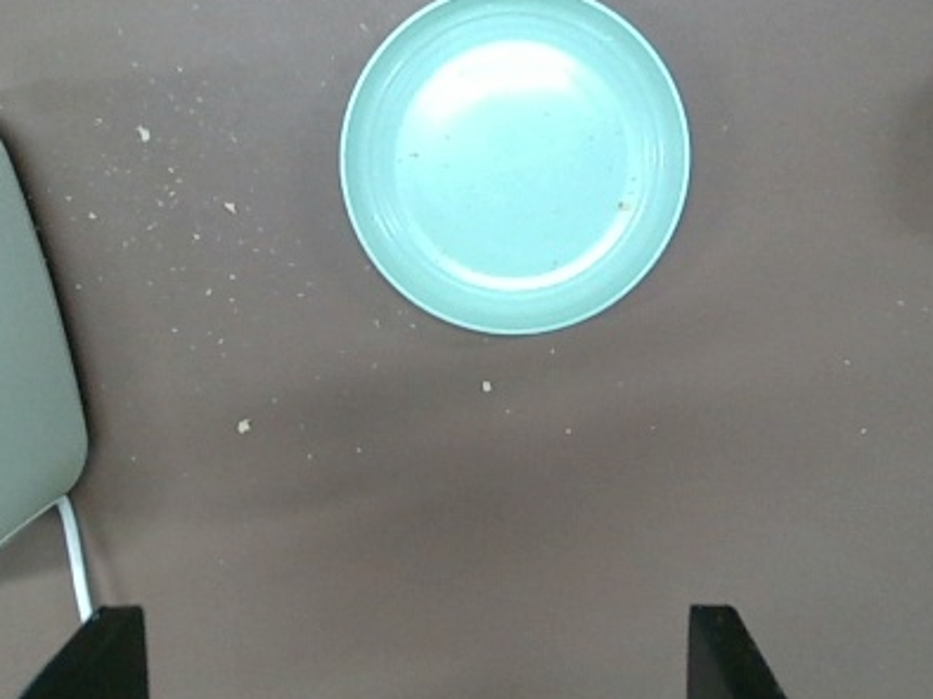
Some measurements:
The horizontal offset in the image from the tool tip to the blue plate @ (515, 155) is 3.1 cm right.
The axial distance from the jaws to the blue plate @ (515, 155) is 38.3 cm.
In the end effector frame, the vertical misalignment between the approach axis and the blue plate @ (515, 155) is 10.1 cm up.
